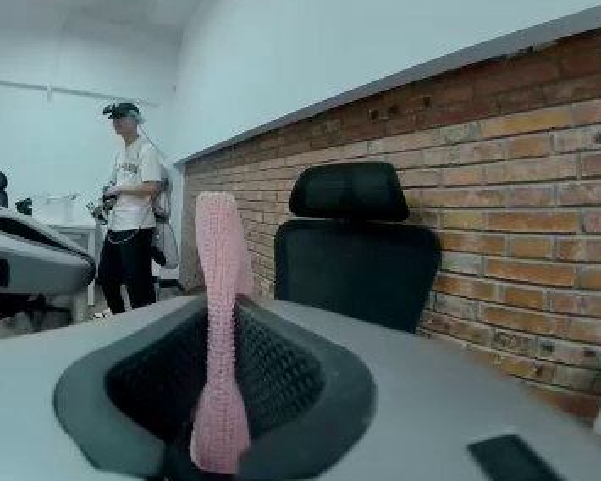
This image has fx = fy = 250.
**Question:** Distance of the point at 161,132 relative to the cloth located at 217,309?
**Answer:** 308.3cm

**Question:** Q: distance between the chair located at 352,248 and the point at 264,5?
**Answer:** 135.3cm

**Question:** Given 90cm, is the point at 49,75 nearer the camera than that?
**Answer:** nope

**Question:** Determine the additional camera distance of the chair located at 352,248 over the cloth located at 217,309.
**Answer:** 77.3cm

